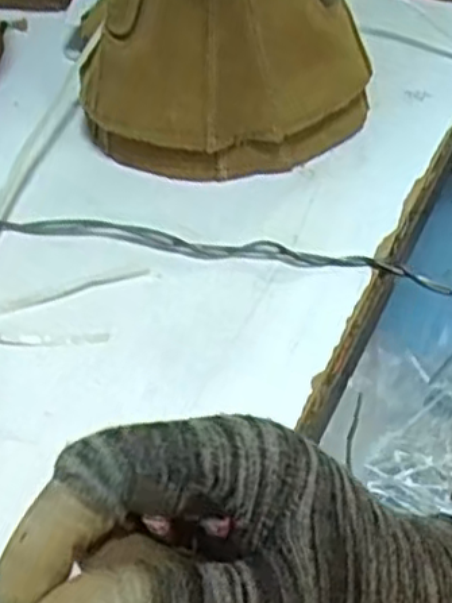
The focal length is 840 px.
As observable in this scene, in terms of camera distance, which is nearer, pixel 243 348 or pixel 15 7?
pixel 243 348

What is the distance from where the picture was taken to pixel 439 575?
0.249 m

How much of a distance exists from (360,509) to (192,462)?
5.2cm

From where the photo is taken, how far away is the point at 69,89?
57.1cm

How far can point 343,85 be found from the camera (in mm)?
506

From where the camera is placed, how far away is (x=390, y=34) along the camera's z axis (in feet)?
1.997

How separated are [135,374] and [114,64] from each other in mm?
181

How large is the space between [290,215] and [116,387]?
15.7 centimetres

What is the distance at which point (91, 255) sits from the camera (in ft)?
1.559

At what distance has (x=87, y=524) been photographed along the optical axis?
212mm

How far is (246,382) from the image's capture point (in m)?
0.417

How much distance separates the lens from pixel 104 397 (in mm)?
413

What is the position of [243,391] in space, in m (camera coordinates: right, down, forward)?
(0.009, 0.045, 0.414)

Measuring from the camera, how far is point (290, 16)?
1.509ft

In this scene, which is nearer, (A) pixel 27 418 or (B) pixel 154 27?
(A) pixel 27 418

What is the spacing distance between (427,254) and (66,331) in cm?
128.0

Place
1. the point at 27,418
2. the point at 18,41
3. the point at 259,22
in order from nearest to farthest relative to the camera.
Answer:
1. the point at 27,418
2. the point at 259,22
3. the point at 18,41

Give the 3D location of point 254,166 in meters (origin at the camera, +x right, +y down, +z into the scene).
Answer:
(0.017, -0.081, 0.510)

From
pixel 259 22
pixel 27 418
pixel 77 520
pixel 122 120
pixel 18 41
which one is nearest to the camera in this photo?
pixel 77 520

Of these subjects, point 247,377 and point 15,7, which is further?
point 15,7

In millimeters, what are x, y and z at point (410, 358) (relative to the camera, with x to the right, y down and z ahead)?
(292, 90, 1326)

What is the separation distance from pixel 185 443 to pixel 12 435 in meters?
0.199

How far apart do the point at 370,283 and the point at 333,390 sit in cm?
6.8
